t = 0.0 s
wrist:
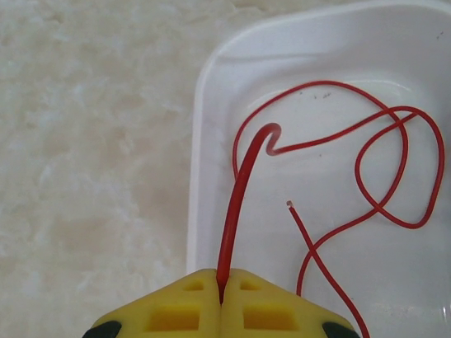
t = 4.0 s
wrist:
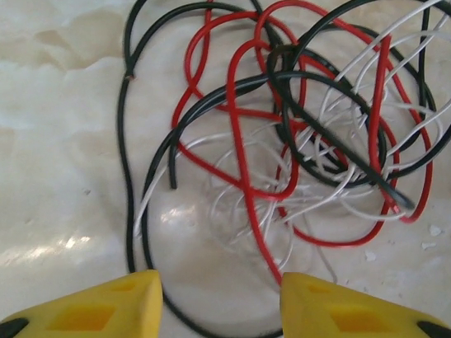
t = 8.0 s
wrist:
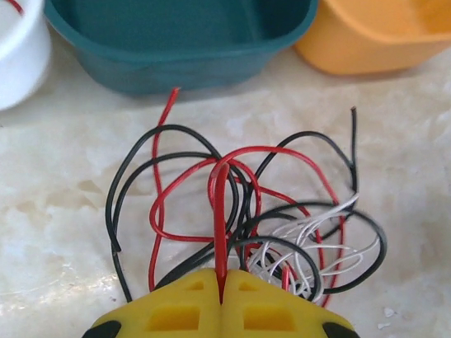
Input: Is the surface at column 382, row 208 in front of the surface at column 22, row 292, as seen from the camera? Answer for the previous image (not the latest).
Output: no
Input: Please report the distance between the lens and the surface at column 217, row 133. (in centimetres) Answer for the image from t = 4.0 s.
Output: approx. 15.8 cm
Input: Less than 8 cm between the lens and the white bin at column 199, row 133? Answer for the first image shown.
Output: no
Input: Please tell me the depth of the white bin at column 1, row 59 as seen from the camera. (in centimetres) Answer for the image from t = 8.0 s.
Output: approx. 14.5 cm
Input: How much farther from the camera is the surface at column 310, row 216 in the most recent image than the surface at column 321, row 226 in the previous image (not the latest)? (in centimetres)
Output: 6.2 cm
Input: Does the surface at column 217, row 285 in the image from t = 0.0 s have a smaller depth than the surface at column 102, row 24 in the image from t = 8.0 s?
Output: yes
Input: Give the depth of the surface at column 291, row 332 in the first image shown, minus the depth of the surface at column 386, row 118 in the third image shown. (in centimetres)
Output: -21.6 cm
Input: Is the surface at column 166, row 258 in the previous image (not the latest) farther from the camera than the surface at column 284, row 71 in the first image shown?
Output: no
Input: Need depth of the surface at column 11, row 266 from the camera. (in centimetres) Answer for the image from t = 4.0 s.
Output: approx. 12.5 cm
